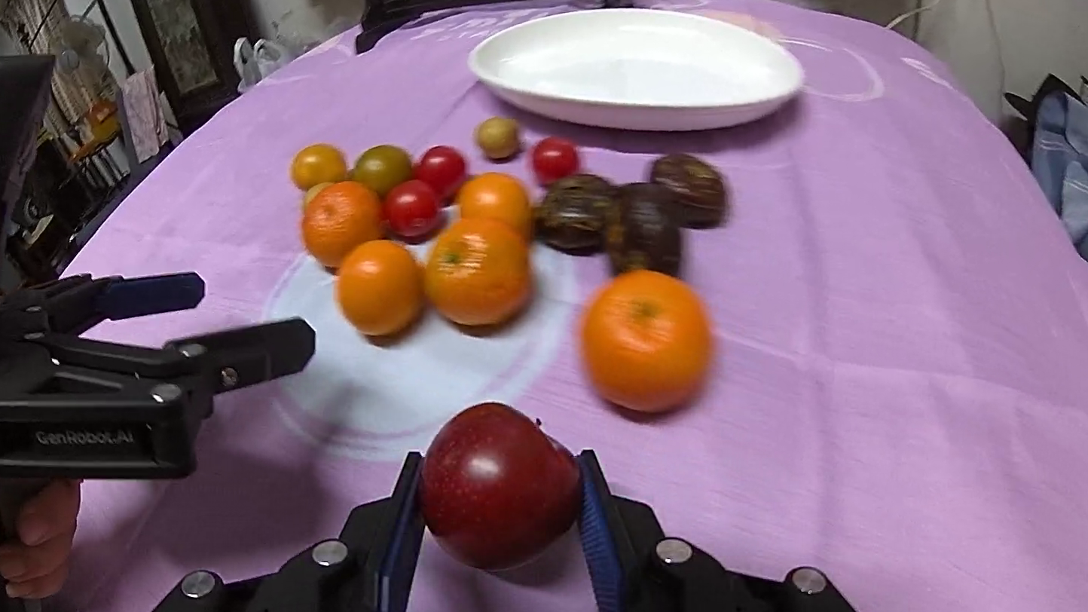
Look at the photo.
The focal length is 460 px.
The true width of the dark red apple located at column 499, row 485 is 1.4 inches.
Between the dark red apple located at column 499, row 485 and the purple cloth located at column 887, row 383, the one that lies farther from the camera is the purple cloth.
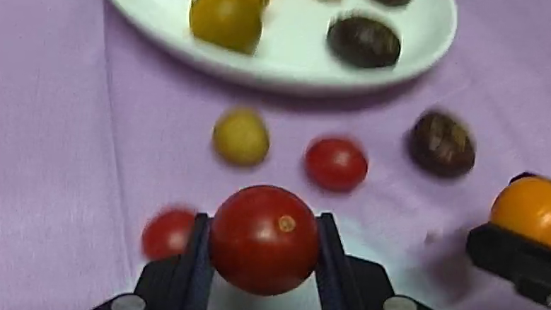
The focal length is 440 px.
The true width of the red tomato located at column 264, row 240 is 1.1 inches.
